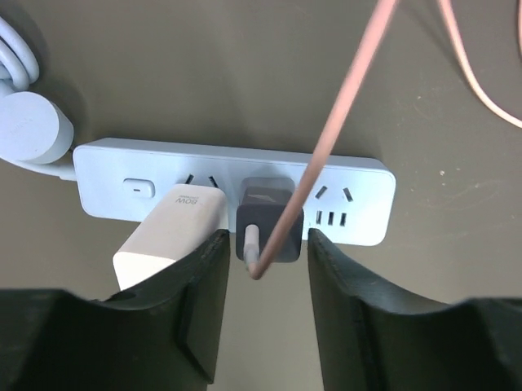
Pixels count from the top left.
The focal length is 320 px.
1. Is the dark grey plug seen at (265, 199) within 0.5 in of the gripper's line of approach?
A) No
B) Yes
A
